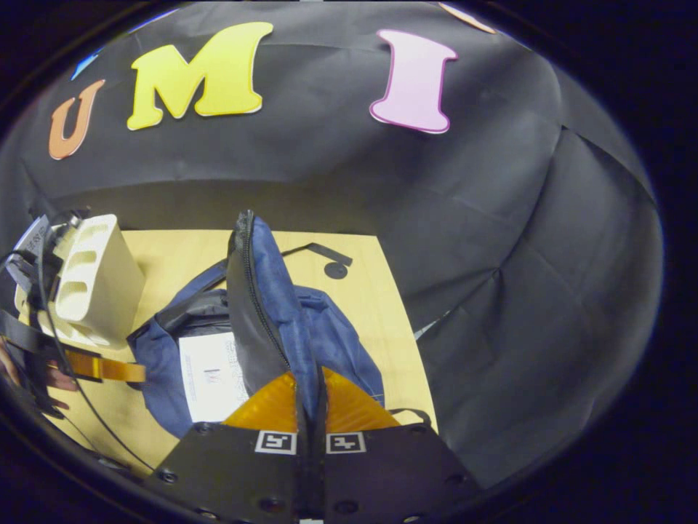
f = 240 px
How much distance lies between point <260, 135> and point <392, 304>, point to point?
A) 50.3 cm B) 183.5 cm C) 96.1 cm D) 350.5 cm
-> A) 50.3 cm
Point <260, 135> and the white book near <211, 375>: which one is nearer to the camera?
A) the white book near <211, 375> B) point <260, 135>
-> A) the white book near <211, 375>
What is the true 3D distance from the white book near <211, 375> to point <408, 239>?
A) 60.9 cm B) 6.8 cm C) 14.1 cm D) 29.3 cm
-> A) 60.9 cm
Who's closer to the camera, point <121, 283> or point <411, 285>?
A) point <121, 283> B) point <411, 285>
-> A) point <121, 283>
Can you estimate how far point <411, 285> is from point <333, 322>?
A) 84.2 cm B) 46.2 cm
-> B) 46.2 cm
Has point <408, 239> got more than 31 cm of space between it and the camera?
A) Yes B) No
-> A) Yes
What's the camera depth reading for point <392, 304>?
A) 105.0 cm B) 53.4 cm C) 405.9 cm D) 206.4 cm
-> B) 53.4 cm
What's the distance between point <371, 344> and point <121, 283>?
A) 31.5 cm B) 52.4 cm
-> B) 52.4 cm
